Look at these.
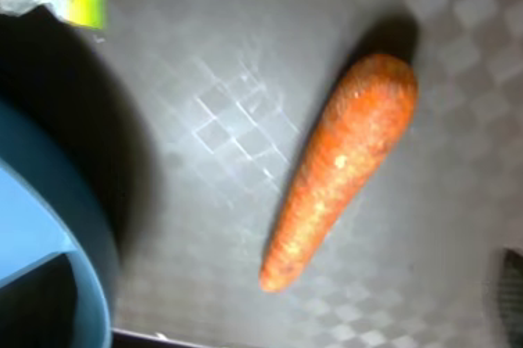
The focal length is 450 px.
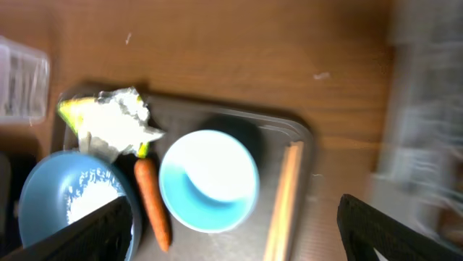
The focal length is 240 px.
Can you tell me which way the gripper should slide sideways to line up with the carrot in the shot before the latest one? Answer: right
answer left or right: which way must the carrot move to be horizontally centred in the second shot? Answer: right
